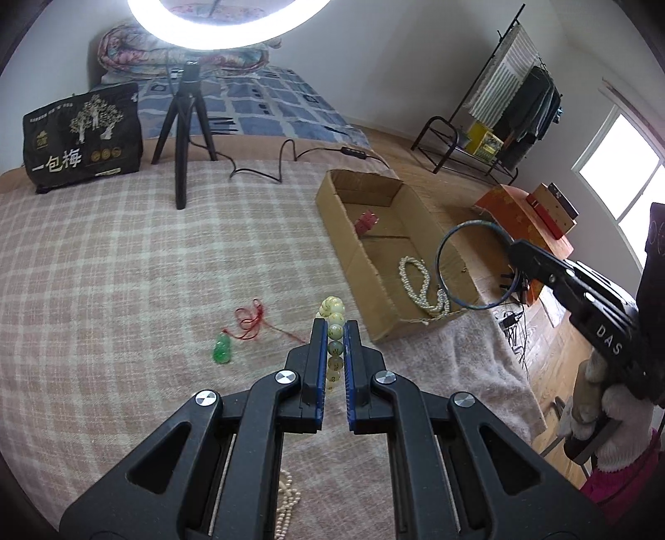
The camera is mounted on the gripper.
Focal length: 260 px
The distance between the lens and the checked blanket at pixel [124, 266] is 0.223 m.
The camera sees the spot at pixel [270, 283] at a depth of 0.290 m.
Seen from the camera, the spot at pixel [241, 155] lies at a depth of 0.424 m.
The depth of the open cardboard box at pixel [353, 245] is 0.304 m.
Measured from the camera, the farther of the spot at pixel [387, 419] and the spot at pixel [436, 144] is the spot at pixel [436, 144].
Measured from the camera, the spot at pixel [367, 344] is 0.287 m away.
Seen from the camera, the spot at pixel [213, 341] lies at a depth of 0.224 m.
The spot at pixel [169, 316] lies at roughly 0.218 m from the camera.
